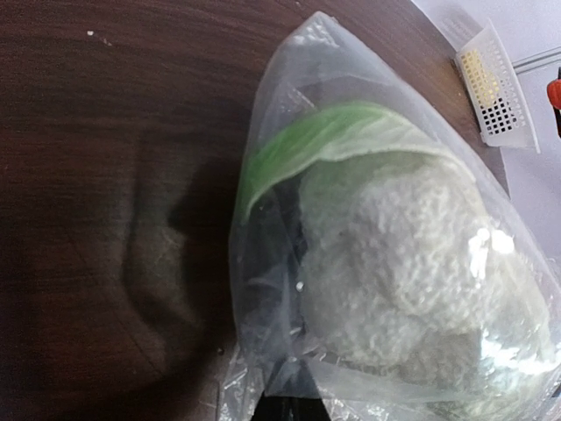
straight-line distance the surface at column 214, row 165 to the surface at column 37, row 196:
0.07 metres
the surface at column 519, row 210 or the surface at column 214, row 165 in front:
The surface at column 214, row 165
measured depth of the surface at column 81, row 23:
0.08 metres
